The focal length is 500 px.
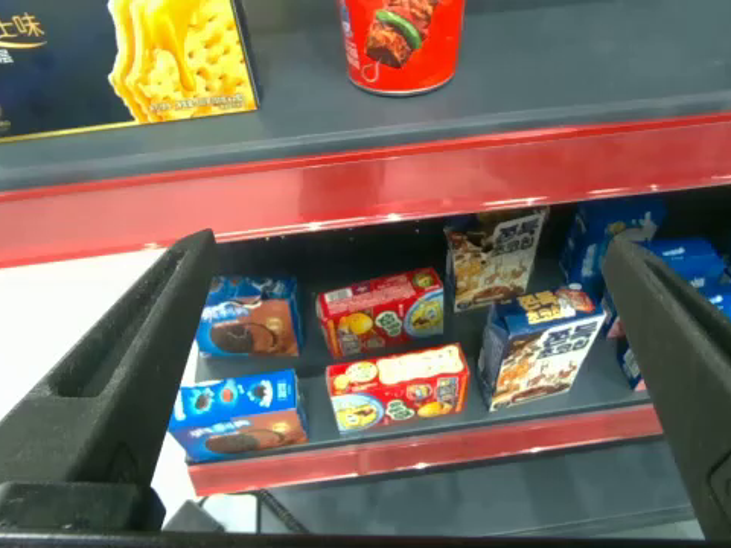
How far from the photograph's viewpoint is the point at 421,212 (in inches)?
11.23

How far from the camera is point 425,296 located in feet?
1.96

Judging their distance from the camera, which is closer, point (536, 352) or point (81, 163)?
point (81, 163)

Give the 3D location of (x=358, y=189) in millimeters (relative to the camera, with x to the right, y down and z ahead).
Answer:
(-4, -47, 276)

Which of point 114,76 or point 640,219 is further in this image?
point 640,219

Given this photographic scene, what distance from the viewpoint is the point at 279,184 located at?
271 millimetres

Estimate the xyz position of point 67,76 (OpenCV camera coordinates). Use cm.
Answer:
(-15.5, -10.2, 25.9)

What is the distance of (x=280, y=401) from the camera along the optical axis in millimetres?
514

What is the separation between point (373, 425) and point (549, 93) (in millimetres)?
404

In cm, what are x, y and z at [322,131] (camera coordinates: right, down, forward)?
(-2.4, -7.9, 27.8)

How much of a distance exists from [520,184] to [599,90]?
0.07 meters

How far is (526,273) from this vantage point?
657 mm

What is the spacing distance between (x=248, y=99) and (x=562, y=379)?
1.482 feet

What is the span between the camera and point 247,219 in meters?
0.28

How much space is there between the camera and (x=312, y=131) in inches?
10.94

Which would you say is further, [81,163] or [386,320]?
[386,320]

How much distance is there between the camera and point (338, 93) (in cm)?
30.2

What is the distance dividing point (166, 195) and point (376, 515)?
2.545ft

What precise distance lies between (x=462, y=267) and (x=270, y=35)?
360 mm

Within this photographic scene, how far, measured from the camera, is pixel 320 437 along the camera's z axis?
56.3 centimetres

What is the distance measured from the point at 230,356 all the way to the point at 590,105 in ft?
1.66
